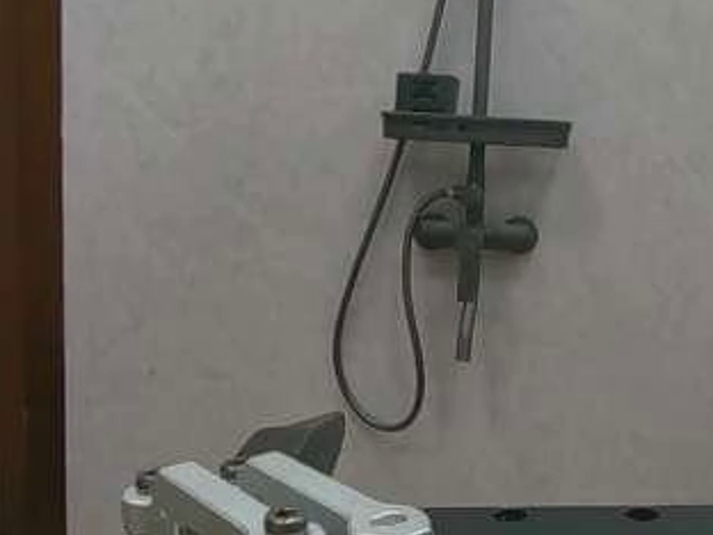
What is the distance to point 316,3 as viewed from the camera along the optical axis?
1.444 meters

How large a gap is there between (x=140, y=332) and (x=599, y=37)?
0.893m

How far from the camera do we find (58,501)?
743mm

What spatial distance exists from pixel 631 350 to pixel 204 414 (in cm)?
71.7

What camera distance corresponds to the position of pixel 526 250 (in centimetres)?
141.6

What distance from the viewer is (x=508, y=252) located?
143.5 cm

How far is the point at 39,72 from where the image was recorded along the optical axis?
685mm

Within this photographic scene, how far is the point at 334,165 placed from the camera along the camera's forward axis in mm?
1474

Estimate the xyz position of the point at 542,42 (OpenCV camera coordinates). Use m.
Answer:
(0.291, -0.353, 1.377)

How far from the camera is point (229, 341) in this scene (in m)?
1.553

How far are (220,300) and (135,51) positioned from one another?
0.425 metres

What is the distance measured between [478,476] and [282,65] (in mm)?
742

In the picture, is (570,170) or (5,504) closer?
(5,504)

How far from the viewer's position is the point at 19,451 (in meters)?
0.719

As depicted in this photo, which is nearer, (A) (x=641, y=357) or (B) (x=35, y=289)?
(B) (x=35, y=289)

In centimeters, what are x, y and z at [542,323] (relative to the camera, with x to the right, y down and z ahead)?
(30.2, 9.1, 144.1)

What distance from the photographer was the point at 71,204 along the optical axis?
5.179 feet

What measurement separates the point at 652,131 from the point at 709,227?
0.178 metres

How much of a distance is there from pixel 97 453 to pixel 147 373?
0.552 feet

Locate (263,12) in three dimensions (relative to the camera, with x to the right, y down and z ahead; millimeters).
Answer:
(-143, -406, 1464)

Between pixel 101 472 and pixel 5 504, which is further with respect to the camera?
pixel 101 472
